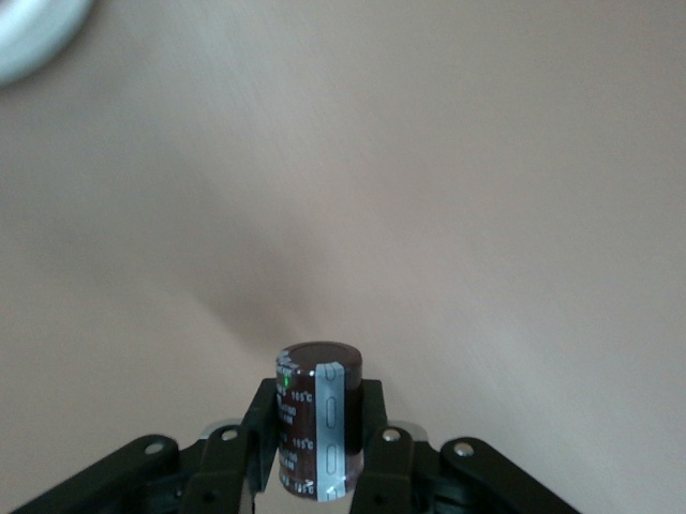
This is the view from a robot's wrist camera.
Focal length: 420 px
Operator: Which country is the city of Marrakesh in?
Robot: Marrakesh is in Morocco.
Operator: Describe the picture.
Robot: A black two-fingered gripper holds a dark brown electrolytic capacitor above a plain, blurry beige-grey surface, with part of a white rounded object in the top left corner.
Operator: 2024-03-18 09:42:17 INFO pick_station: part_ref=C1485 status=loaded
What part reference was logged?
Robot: C1485
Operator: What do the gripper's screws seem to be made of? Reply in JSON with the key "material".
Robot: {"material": "metal"}
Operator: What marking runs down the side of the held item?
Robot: A pale vertical stripe with elongated oval outlines in it.
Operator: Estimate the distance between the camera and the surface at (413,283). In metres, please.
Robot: 0.221
